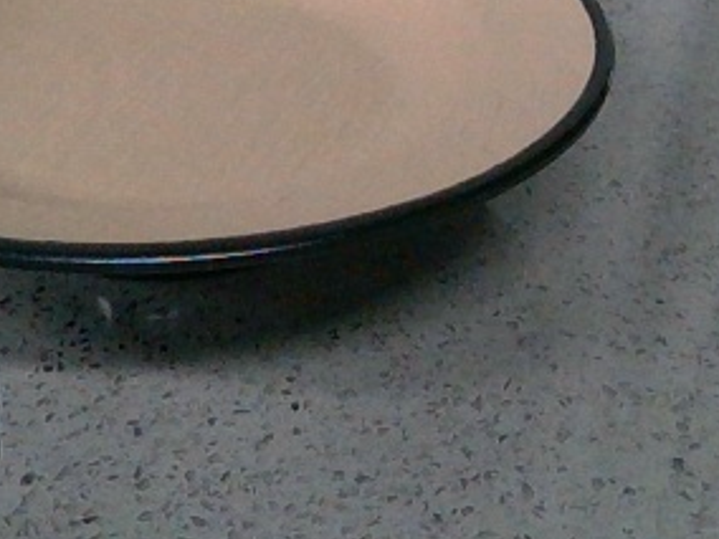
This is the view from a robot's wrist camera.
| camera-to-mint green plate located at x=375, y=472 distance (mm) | Not in the image. |
